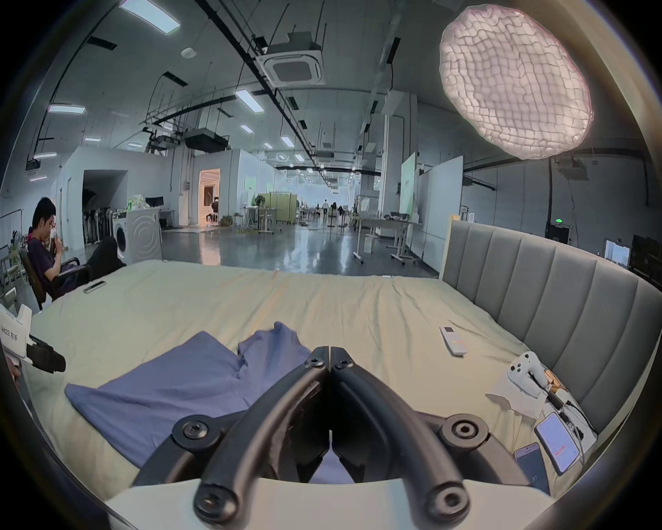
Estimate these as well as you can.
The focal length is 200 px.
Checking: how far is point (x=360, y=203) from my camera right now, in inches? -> I'd say 263.8in.
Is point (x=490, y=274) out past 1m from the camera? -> Nope.
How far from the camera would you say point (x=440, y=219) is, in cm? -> Its depth is about 272.4cm.
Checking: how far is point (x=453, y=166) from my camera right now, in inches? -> I'd say 87.5in.
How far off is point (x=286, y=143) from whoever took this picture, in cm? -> I'd estimate 650.6cm.
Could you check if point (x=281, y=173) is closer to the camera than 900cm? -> Yep.
